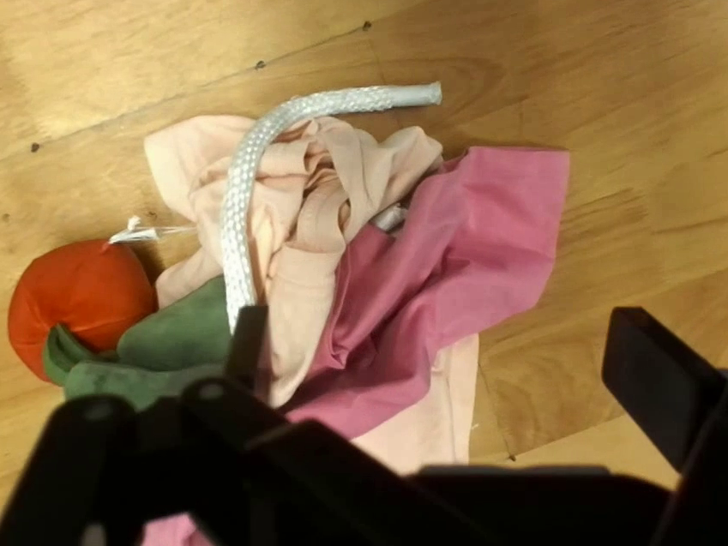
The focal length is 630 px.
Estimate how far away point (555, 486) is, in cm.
9.3
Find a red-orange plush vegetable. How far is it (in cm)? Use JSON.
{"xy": [84, 287], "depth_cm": 33.6}
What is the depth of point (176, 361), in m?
0.320
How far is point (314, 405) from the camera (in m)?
0.326
